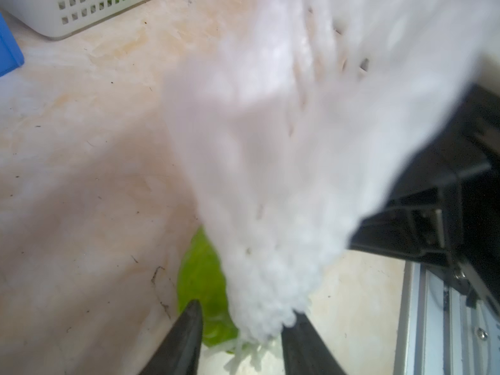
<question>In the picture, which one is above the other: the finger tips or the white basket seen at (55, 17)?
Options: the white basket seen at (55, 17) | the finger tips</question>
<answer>the white basket seen at (55, 17)</answer>
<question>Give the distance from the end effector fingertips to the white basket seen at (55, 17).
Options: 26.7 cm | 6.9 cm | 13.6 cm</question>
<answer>26.7 cm</answer>
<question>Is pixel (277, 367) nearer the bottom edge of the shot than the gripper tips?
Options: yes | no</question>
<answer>yes</answer>
